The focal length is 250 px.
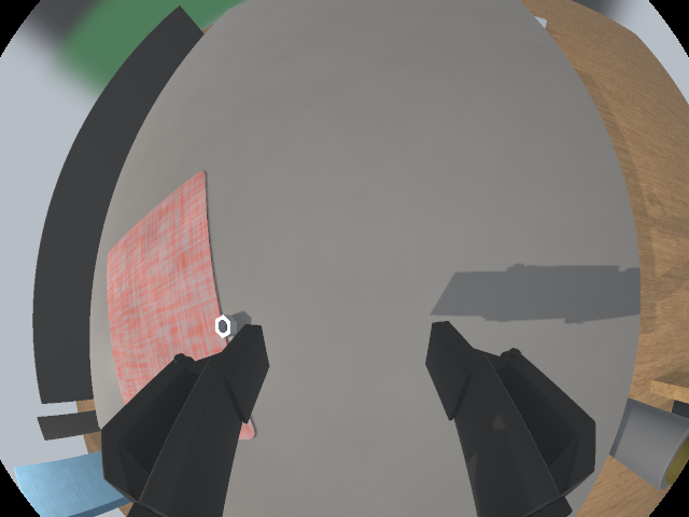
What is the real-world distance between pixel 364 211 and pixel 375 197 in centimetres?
1.3

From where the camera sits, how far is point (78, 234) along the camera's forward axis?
31.2 cm

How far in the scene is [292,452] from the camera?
148 millimetres

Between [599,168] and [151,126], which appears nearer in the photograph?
[599,168]

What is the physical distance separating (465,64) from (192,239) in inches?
12.81

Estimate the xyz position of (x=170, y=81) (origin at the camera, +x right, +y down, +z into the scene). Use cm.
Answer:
(-38.1, -38.8, 34.9)

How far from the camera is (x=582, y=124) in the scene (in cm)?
13.3

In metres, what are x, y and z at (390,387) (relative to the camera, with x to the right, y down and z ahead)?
(0.029, 0.083, 0.143)

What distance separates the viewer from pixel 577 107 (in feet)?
0.447

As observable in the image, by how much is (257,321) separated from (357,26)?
1.203ft

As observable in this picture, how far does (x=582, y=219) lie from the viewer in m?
0.125

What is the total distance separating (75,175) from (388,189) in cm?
63.2

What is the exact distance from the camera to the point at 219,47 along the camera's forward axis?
0.319 metres

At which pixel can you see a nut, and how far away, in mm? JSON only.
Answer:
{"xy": [222, 325], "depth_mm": 178}

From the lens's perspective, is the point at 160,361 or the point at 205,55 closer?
the point at 160,361

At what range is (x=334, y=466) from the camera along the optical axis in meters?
0.138

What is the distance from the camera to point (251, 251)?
18.9 centimetres

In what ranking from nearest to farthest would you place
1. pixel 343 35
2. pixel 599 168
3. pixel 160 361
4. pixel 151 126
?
1. pixel 599 168
2. pixel 160 361
3. pixel 343 35
4. pixel 151 126
